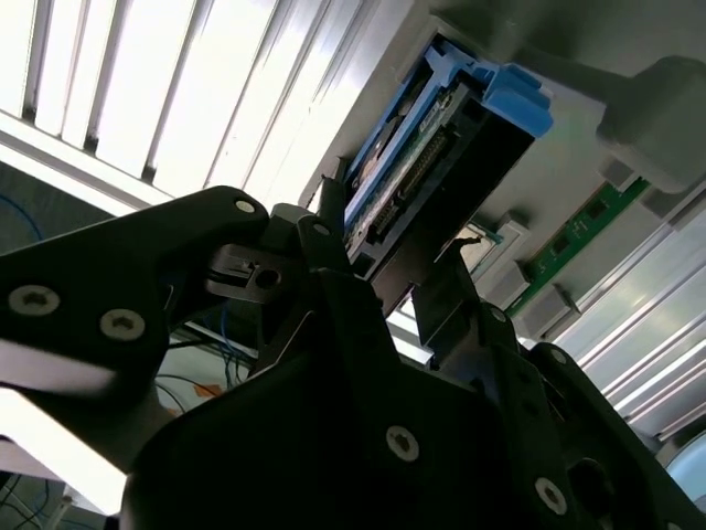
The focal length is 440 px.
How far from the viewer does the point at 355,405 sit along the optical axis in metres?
0.066

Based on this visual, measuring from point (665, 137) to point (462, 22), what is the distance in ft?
0.475

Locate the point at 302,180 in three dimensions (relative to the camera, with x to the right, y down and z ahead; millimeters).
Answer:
(-32, -54, 286)

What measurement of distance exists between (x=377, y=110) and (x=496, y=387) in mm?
202

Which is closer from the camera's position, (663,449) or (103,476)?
(103,476)

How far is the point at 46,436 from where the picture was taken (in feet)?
0.206

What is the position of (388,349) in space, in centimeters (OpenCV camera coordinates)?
(0.7, 1.6, 8.1)

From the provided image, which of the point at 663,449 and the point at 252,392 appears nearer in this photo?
the point at 252,392

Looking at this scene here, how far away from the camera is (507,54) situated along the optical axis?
0.234 meters

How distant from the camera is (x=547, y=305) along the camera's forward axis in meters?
0.302

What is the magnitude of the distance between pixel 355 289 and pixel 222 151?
22.1 centimetres

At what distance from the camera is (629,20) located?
0.222m

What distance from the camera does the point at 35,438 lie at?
6.4 centimetres

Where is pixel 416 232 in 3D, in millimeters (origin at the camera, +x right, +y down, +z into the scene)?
(19, -9, 128)

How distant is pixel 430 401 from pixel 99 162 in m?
0.292

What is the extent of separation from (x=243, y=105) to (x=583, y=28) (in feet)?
0.631

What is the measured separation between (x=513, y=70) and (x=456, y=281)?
5.7 cm

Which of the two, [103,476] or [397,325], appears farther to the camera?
[397,325]

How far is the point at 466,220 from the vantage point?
0.412ft

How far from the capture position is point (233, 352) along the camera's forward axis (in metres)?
1.305

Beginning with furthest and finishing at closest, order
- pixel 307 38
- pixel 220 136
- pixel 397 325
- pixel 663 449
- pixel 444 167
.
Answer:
pixel 663 449 → pixel 397 325 → pixel 220 136 → pixel 307 38 → pixel 444 167

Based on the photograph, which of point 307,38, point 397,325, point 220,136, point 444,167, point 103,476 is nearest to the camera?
point 103,476

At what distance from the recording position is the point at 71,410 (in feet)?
0.204
